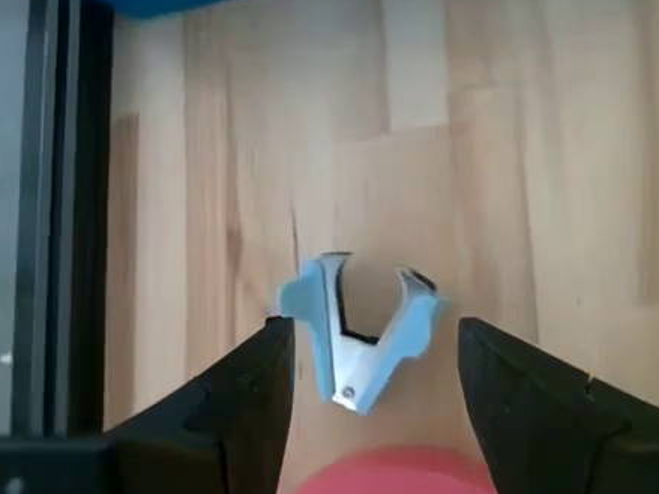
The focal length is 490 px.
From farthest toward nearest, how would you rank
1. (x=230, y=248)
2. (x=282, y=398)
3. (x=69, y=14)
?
(x=69, y=14), (x=230, y=248), (x=282, y=398)

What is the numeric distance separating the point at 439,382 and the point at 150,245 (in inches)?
5.32

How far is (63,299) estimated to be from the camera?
0.21 meters

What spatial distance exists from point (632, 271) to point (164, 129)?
19.5 cm

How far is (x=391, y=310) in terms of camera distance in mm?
179

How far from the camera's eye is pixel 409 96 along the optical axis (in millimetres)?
187

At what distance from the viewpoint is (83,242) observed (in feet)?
0.71

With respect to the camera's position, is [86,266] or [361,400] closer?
[361,400]

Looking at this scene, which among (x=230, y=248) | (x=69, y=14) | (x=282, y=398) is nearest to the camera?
(x=282, y=398)

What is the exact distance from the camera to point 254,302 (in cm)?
19.6

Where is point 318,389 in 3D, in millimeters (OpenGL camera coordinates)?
(-4, -51, -171)

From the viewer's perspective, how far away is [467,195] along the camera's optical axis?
6.89 inches

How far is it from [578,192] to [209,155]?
146 millimetres

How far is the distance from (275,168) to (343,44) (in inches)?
2.26

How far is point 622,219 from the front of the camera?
158mm

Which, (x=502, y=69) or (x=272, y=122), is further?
(x=272, y=122)

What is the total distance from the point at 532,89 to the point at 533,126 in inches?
0.54

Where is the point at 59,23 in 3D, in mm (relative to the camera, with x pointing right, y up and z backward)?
(-124, 103, -226)

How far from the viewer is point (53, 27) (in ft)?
0.75

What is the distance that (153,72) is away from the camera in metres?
0.23

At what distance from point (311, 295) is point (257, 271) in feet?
0.14

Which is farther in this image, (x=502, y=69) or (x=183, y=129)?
(x=183, y=129)

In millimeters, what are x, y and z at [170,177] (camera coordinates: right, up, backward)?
(-70, 30, -217)
